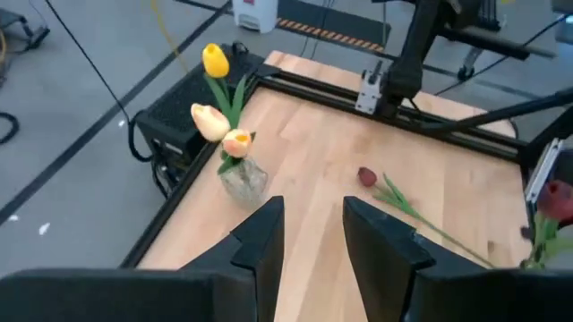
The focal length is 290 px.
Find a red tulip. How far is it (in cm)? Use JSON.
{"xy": [556, 195], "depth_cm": 66.7}
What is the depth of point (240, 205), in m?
0.598
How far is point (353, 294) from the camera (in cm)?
52.4
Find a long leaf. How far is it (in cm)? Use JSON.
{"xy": [218, 92], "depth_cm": 45.3}
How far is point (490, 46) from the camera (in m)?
1.037
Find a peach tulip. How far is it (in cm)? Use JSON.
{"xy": [211, 122], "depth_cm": 32.4}
